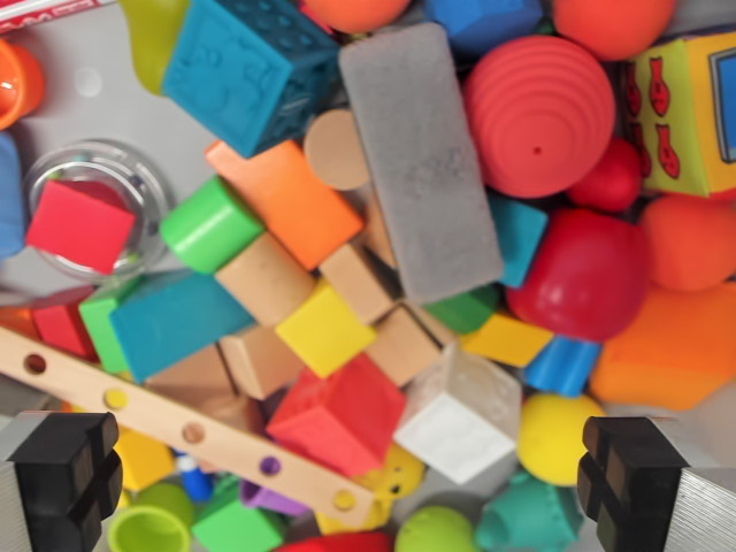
Tell me the distance from the viewpoint to the spot at pixel (240, 366). Use mm.
=> Approx. 369 millimetres.
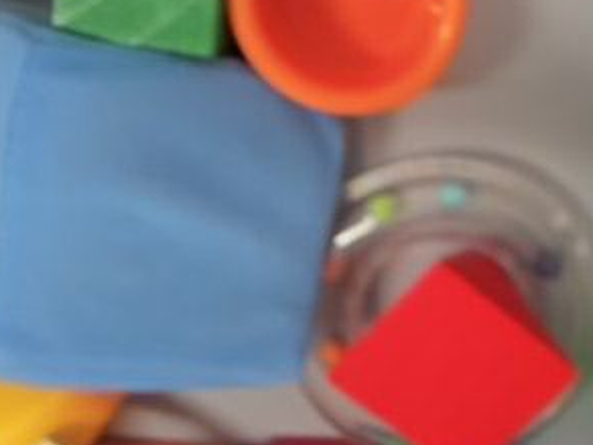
Tell me the distance from the viewpoint to the spot at pixel (285, 9). Use mm.
=> Approx. 240 millimetres.
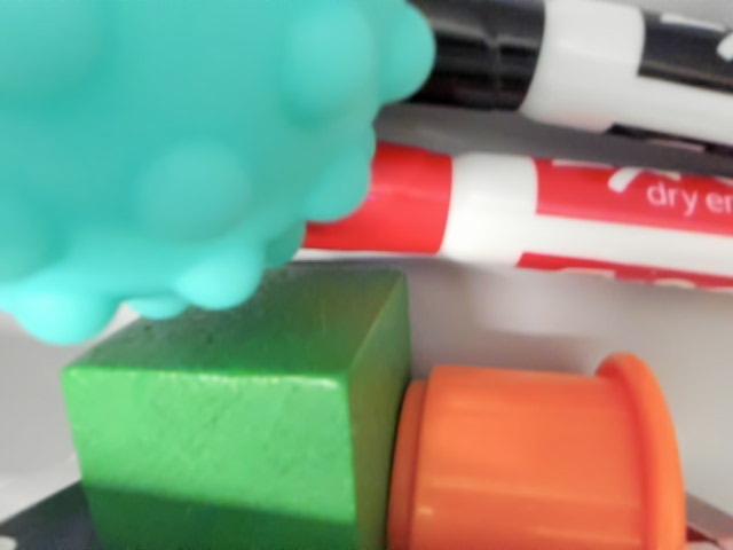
Tell me the distance from the viewpoint to the spot at pixel (434, 230). Use mm.
=> Approx. 85 millimetres.
